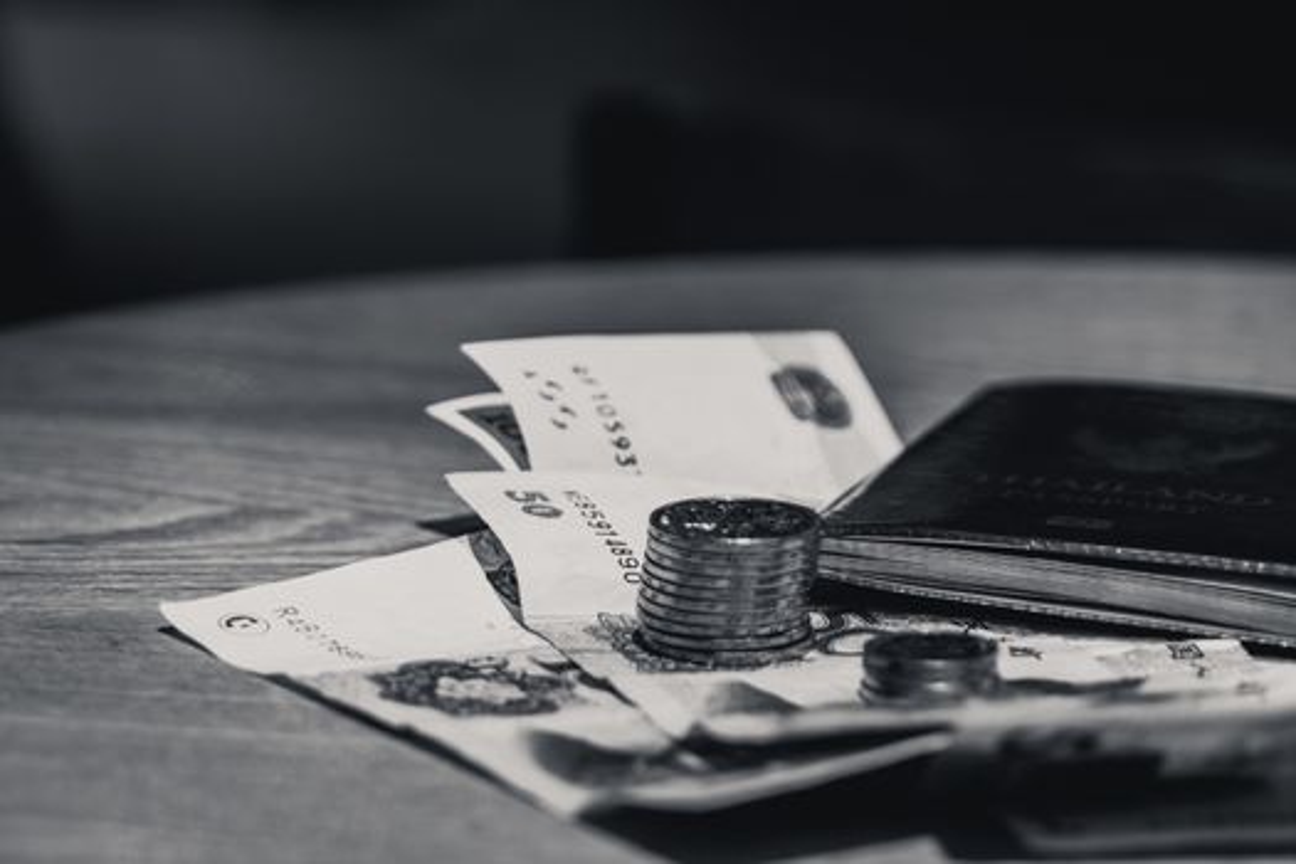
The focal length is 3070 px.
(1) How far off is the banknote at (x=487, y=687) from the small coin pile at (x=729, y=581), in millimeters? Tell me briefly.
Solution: The small coin pile at (x=729, y=581) and the banknote at (x=487, y=687) are 37 mm apart.
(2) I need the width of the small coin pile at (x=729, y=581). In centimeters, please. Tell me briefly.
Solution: Edge to edge, the small coin pile at (x=729, y=581) spans 2.5 cm.
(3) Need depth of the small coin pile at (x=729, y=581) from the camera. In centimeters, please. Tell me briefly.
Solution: The small coin pile at (x=729, y=581) sits 41.3 cm from the camera.
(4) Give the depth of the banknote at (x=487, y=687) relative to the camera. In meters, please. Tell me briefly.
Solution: Along the camera's viewing axis, the banknote at (x=487, y=687) is 0.401 m out.
